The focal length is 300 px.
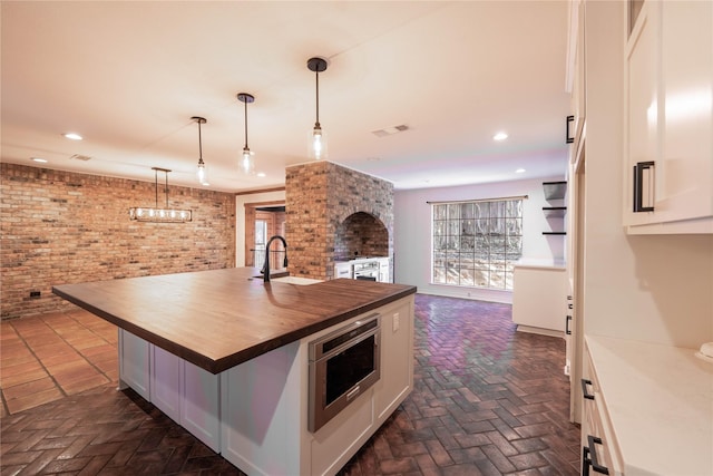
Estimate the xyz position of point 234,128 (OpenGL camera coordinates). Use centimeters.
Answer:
(-130, 116, -316)

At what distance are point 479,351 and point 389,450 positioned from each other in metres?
2.03

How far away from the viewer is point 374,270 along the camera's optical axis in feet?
18.8

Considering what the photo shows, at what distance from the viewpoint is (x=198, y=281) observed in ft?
8.36

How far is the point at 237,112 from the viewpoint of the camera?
2.72 m

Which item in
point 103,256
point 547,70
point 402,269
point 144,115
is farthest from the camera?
point 402,269

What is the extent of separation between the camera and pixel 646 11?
93 centimetres

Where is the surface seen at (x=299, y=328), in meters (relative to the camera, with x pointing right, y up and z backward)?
(-0.26, -0.40, -1.33)

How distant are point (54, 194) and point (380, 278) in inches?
233

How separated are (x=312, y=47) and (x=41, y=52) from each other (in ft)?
5.47

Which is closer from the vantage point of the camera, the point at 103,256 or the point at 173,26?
the point at 173,26

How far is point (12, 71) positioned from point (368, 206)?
14.0 ft

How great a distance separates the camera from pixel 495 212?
20.5 ft

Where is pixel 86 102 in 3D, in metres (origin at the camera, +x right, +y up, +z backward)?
(-2.28, 1.15, -2.51)

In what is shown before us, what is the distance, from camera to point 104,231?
18.5 feet

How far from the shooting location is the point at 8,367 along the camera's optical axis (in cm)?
306

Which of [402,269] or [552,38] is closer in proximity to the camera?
[552,38]

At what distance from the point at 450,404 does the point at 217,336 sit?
6.70 feet

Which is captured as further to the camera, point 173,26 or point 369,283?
point 369,283

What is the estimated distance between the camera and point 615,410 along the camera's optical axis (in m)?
0.78

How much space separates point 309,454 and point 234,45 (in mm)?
2278

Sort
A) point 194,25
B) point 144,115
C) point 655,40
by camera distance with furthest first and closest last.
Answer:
point 144,115 → point 194,25 → point 655,40

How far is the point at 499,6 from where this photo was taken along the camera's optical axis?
1.47 meters
